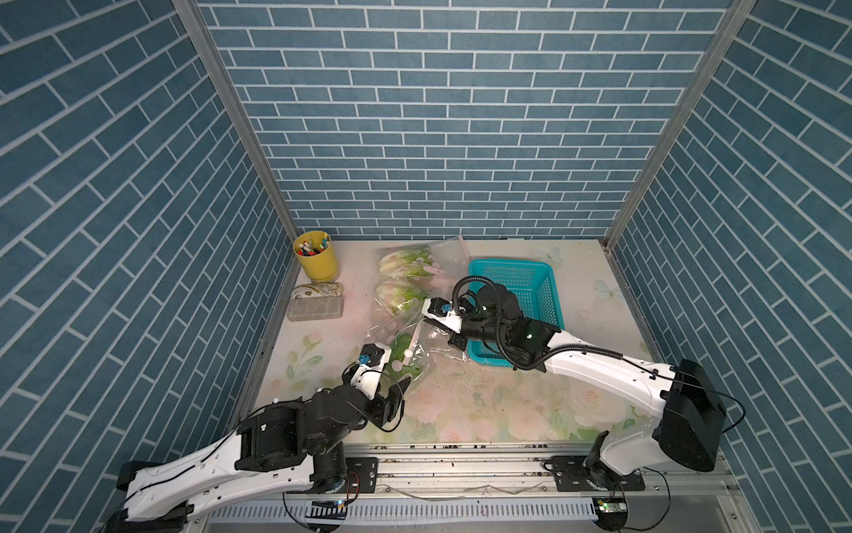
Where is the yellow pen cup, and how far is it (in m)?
(313, 248), 1.079 m
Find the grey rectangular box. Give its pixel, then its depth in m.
(317, 308), 1.012 m
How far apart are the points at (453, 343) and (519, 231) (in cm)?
70.9
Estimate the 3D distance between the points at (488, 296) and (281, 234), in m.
0.880
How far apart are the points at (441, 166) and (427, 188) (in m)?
0.094
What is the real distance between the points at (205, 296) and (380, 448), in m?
0.560
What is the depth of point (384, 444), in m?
0.818
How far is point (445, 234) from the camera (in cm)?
126.7
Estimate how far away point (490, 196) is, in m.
1.123
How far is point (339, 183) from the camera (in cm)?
107.7
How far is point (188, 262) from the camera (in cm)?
72.8
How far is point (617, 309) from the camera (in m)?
1.057
